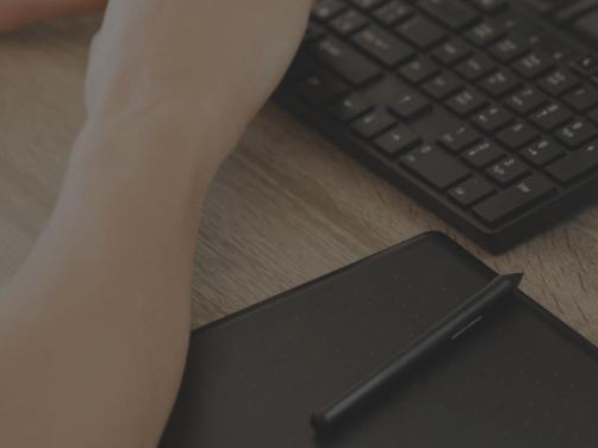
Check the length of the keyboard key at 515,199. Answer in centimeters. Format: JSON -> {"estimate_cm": 4}
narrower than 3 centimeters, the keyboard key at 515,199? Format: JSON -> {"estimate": true}
